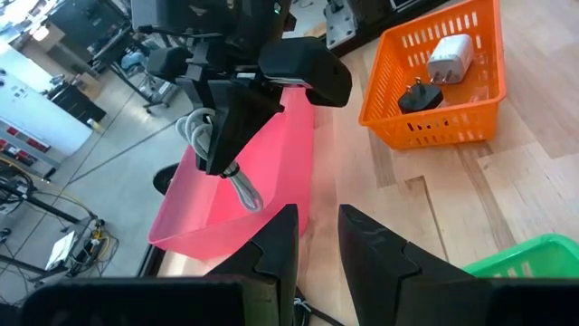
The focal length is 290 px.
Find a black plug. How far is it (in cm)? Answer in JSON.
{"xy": [416, 95], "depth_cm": 27.1}
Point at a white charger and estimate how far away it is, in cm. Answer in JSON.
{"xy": [450, 56], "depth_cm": 28.4}
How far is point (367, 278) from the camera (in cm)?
7.3
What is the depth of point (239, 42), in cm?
20.6
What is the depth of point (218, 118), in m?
0.22
